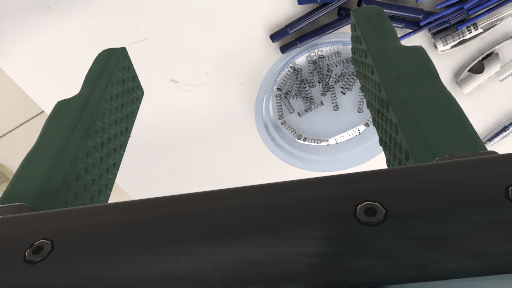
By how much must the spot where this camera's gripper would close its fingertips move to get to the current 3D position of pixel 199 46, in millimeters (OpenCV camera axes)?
(-33, -34, 139)

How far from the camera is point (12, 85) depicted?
667 millimetres

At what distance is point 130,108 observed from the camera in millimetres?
142

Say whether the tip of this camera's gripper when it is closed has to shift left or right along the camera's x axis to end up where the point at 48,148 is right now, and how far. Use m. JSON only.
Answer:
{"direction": "left", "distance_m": 0.047}

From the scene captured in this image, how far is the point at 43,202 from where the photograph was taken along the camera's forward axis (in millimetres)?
94

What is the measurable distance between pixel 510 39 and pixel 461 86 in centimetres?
4.2

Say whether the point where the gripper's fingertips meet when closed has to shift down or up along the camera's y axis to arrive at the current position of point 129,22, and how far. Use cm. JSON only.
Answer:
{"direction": "up", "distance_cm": 4.7}

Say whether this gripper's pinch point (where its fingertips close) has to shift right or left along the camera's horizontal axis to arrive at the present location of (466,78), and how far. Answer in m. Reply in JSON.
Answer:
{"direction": "right", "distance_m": 0.154}

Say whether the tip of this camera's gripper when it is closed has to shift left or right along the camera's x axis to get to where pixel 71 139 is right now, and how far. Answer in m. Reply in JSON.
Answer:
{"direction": "left", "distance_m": 0.042}

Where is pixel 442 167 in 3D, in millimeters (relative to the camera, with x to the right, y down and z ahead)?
(28, 4, 64)

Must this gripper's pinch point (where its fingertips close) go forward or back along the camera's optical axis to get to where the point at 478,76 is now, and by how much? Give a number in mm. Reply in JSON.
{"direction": "forward", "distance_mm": 148}

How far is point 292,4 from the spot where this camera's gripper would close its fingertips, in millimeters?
141

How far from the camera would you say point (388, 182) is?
2.52 inches

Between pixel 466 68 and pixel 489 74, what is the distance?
15 mm

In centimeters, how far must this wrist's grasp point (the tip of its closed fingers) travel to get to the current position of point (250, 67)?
15.1

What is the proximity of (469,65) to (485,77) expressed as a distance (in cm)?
1.4

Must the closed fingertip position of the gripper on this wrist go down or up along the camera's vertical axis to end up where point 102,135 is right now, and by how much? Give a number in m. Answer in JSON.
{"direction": "down", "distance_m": 0.029}

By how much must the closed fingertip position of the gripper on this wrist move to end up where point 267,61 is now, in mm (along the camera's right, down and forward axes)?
(13, -26, 147)

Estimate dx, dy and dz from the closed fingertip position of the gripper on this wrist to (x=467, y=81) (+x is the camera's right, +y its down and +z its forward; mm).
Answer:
(154, -12, 151)

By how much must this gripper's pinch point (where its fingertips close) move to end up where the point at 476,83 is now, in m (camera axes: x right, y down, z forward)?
(0.160, -0.011, 0.150)
